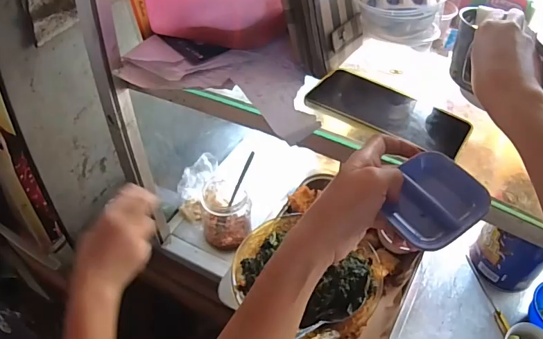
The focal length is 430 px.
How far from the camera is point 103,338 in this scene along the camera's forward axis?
407mm

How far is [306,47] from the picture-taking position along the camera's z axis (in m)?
0.454

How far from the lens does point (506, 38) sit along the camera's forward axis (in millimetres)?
317

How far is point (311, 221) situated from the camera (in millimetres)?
305

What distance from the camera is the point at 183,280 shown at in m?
0.791

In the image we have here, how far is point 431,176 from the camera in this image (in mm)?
348

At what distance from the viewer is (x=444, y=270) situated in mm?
682

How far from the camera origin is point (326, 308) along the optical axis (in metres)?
0.581

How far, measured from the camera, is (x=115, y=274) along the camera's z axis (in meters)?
0.443
